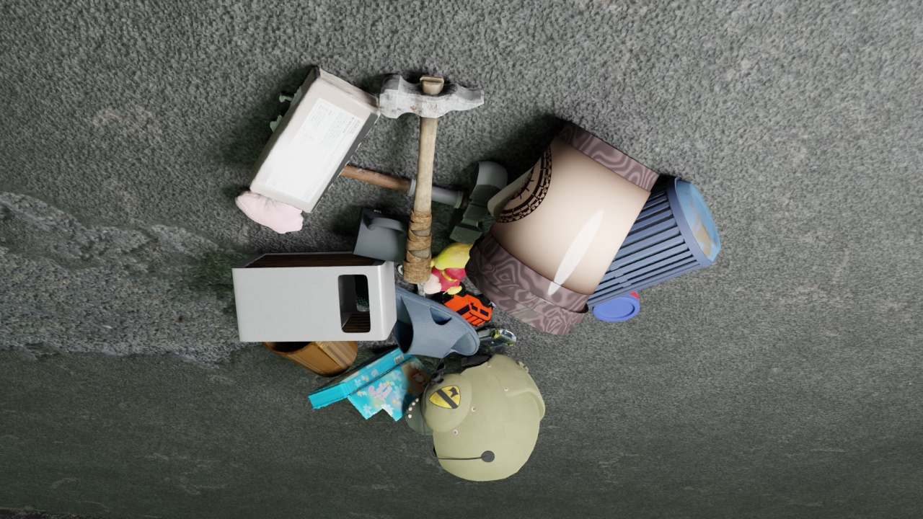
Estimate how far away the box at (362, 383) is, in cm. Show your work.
Edges: (315, 409), (415, 356)
True span across the line of sight ~ 21.3 cm
Span in the image = sqrt((415 - 315)**2 + (409 - 356)**2) = 113 px
Focal length ~ 660 px
Distance from the camera = focal length * true span / span in the image = 660 * 21.3 / 113 = 124.4 cm
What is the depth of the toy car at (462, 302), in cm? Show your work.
Edges: (441, 292), (486, 322)
True span across the line of sight ~ 9.6 cm
Span in the image = sqrt((486 - 441)**2 + (322 - 292)**2) = 54 px
Distance from the camera = focal length * true span / span in the image = 660 * 9.6 / 54 = 117.3 cm
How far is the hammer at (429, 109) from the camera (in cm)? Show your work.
Edges: (466, 87), (406, 281)
True span across the line of sight ~ 26.7 cm
Span in the image = sqrt((466 - 406)**2 + (281 - 87)**2) = 203 px
Distance from the camera = focal length * true span / span in the image = 660 * 26.7 / 203 = 86.8 cm
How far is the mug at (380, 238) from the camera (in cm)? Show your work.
Edges: (358, 230), (406, 240)
True span across the line of sight ~ 7.2 cm
Span in the image = sqrt((406 - 358)**2 + (240 - 230)**2) = 49 px
Distance from the camera = focal length * true span / span in the image = 660 * 7.2 / 49 = 97.0 cm
